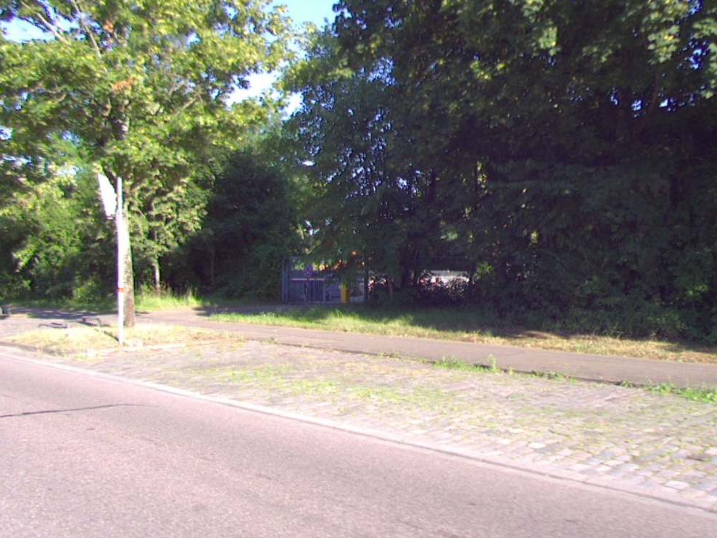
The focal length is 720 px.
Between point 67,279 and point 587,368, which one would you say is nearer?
point 587,368

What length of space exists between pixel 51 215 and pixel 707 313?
104ft

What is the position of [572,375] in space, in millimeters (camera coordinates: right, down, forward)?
(3248, 1574, 10680)

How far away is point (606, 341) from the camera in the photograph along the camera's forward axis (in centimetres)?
1417

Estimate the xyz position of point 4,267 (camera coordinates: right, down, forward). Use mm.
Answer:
(-18107, -96, 40089)

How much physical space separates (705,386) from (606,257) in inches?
238

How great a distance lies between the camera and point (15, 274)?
3990cm

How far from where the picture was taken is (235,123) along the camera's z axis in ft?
51.1

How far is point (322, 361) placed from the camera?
1326 centimetres

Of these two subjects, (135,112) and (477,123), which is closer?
(477,123)

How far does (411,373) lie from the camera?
11747 mm

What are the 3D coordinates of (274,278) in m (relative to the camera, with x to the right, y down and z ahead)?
(-3.58, 0.38, 32.32)

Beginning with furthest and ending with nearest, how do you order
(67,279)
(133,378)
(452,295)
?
1. (67,279)
2. (452,295)
3. (133,378)

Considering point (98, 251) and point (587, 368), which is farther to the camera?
point (98, 251)

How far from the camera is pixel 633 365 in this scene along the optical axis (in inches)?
456

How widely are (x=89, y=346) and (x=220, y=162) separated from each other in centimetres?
1842

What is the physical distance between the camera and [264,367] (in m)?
12.8

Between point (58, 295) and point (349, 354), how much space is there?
81.4 ft

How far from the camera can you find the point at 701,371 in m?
10.7

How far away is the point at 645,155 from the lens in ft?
49.4

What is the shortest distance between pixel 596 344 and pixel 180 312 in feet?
62.9

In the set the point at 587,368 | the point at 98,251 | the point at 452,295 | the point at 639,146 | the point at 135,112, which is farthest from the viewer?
the point at 98,251

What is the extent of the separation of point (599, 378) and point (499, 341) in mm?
5010
